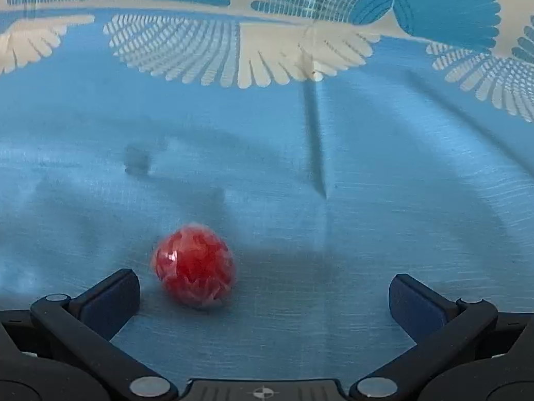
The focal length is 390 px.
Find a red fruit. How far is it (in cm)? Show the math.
Location: (194, 268)
Opposite edges: (175, 231), (214, 303)
Apparent size = √((214 − 175)² + (303 − 231)²) = 82 px
True size ≈ 3.1 cm
Depth = focal length × true size / apparent size = 390 × 3.1 / 82 = 14.7 cm
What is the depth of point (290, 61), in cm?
30.1
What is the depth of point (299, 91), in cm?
26.4
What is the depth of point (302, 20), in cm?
36.2
